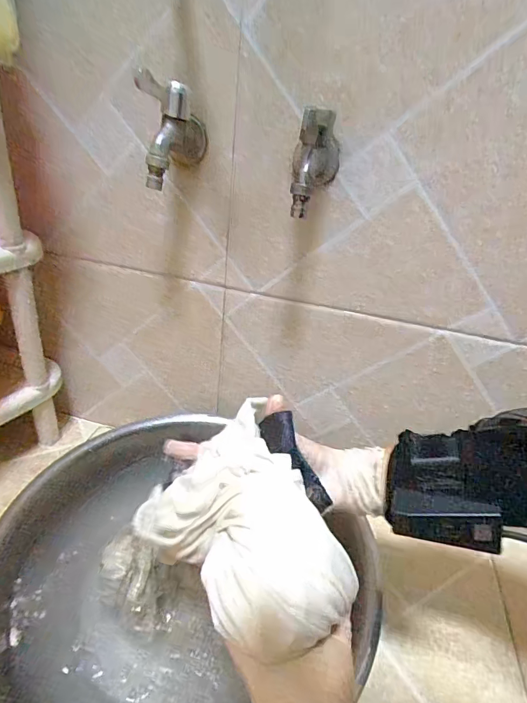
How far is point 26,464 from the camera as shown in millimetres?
560

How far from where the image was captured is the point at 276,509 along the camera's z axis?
26.1cm

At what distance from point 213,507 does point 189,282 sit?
29.7 centimetres

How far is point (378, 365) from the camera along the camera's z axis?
488 mm

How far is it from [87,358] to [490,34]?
0.576 m

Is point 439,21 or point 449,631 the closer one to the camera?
point 439,21

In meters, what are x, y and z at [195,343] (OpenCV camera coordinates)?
(-0.090, -0.011, 0.538)

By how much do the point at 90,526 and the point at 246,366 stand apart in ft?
0.834

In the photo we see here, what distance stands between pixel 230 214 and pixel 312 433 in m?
0.298

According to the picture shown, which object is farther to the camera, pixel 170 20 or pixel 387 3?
pixel 170 20

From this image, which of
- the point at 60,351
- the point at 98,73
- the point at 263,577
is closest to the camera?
the point at 263,577

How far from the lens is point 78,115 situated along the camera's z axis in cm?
44.5

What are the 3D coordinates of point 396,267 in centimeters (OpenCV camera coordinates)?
(14.1, -8.9, 43.0)

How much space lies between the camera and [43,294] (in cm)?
54.9

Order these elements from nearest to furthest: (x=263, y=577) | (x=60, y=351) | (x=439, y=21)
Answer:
(x=263, y=577), (x=439, y=21), (x=60, y=351)

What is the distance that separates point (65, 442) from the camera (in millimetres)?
607

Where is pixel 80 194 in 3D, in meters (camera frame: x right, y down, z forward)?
(-0.216, -0.186, 0.480)

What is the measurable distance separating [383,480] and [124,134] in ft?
1.432

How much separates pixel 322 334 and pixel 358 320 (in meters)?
0.046

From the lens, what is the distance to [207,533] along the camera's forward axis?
11.15 inches

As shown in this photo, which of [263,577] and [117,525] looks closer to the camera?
[263,577]

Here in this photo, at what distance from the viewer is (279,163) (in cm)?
41.5

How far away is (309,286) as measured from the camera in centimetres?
46.2
